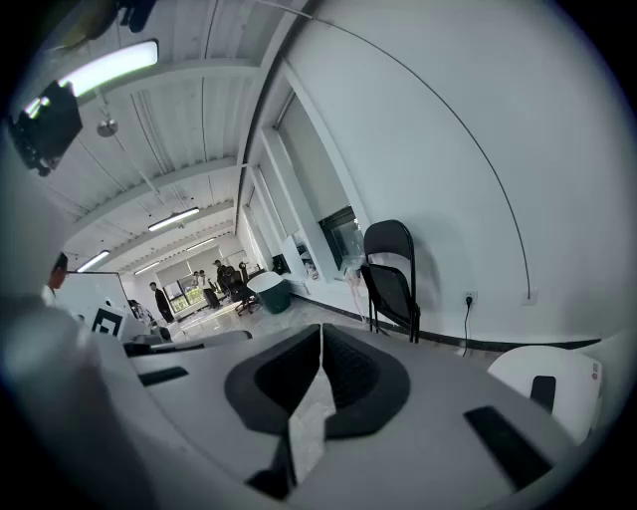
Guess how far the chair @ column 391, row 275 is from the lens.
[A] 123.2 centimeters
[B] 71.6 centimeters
[B] 71.6 centimeters
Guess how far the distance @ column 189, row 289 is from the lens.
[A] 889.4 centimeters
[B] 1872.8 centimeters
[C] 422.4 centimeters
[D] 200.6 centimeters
[C] 422.4 centimeters
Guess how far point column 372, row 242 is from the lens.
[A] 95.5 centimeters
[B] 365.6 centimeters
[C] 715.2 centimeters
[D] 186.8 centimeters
[A] 95.5 centimeters
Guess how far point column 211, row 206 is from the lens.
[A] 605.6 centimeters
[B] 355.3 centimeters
[B] 355.3 centimeters
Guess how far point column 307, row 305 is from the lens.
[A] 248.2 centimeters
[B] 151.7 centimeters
[A] 248.2 centimeters
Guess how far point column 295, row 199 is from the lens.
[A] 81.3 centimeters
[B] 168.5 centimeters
[B] 168.5 centimeters
